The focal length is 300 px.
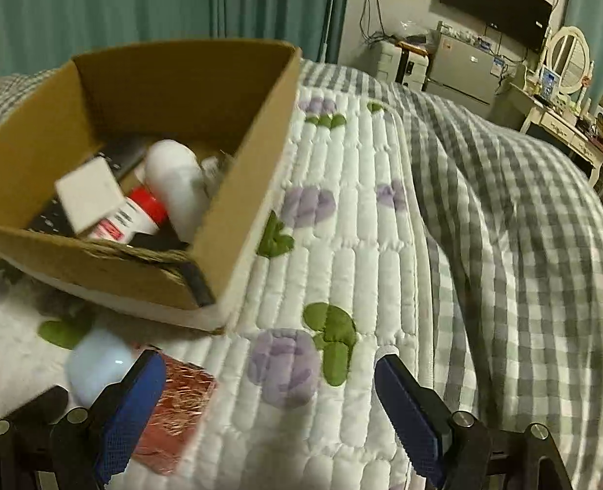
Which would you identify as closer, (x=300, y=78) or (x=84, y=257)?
(x=84, y=257)

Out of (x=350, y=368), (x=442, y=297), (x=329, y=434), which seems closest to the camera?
(x=329, y=434)

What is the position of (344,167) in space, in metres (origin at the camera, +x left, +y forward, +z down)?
(-0.038, 0.259, -0.069)

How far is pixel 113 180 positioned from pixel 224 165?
0.098m

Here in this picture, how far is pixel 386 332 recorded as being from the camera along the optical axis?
0.164 metres

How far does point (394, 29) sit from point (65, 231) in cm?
186.4

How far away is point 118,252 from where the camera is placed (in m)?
0.094

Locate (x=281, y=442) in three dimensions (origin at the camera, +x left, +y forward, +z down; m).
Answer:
(0.008, 0.130, 0.100)

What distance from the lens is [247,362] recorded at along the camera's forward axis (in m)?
0.165

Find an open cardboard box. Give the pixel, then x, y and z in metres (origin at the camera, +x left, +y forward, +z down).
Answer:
(243, 199), at (0.027, 0.137, -0.021)

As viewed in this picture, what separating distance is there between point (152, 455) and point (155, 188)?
177 mm

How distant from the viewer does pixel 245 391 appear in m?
0.152

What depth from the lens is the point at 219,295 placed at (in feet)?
0.435

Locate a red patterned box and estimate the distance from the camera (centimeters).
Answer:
(174, 414), 13.6 centimeters

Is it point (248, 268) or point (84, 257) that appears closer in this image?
point (84, 257)

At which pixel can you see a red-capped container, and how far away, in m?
(140, 213), 0.189 m

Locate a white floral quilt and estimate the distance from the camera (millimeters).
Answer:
(345, 262), 196 millimeters

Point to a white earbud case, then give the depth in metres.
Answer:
[98, 365], 0.135 metres

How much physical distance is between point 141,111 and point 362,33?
1.929 metres

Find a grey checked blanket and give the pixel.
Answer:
(541, 238)

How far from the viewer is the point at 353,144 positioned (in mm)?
281

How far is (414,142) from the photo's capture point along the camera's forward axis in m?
0.285

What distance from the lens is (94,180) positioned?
19.3 centimetres
